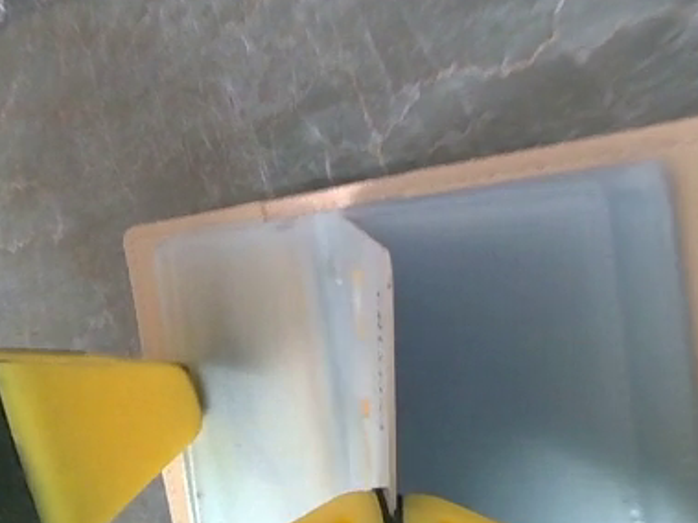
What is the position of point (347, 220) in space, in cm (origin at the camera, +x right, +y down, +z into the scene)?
(0.0, -0.8, 13.5)

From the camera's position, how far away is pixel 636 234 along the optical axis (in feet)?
0.31

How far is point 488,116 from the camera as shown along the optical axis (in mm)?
114

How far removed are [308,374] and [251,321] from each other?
0.02m

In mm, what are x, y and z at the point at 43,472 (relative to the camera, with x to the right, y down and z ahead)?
(-51, 36, 125)

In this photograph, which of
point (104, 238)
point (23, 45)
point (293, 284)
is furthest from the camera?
point (23, 45)

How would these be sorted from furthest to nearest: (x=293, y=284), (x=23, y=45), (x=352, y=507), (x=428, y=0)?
(x=23, y=45)
(x=293, y=284)
(x=428, y=0)
(x=352, y=507)

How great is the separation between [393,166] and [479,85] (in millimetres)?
24

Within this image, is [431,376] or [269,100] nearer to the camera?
[431,376]

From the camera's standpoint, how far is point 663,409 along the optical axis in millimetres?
95

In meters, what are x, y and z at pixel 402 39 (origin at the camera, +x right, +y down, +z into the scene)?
(0.009, -0.039, 0.125)

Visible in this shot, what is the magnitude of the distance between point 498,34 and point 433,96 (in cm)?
1.6

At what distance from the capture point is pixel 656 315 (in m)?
0.09

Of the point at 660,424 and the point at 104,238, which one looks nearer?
the point at 660,424

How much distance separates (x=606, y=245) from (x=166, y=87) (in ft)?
0.41

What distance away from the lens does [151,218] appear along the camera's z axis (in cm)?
19.8

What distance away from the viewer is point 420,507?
0.278 ft

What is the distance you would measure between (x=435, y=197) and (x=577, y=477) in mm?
50

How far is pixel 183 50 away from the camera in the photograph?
0.17 m

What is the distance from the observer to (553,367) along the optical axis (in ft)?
0.35

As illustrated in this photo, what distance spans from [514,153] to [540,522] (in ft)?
0.19

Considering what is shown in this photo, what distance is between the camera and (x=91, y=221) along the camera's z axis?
225 millimetres

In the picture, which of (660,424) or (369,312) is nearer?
(660,424)
